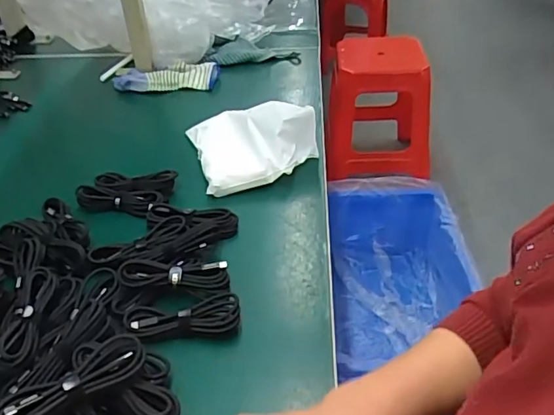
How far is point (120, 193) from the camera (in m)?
0.637
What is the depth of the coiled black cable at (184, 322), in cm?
48.9
